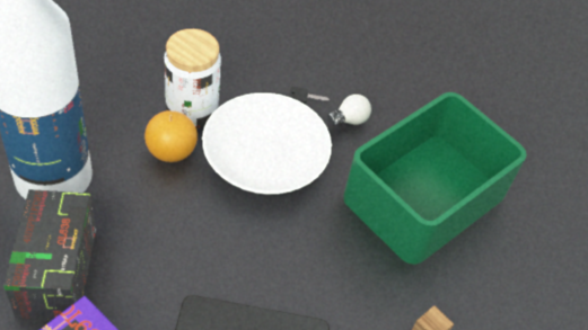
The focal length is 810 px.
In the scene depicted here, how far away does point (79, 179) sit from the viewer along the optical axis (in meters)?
0.912

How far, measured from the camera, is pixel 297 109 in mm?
1009

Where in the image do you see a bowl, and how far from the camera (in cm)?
(266, 143), 100.2 cm

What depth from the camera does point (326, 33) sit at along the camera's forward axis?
1140 millimetres

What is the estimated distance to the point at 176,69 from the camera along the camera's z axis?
0.932 m

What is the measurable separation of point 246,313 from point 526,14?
0.655 meters

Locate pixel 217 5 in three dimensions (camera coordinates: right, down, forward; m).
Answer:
(-0.109, -0.228, 1.152)

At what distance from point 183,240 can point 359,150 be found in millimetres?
222

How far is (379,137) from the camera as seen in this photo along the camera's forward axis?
92.7 cm

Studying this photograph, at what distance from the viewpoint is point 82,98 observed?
1021 mm

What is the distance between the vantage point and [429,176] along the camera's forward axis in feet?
3.278

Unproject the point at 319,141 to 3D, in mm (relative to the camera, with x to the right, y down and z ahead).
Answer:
(32, -29, 988)

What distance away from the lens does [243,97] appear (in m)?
1.003

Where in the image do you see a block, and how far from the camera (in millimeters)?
(432, 328), 845 millimeters

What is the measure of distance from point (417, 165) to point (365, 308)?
0.701 ft
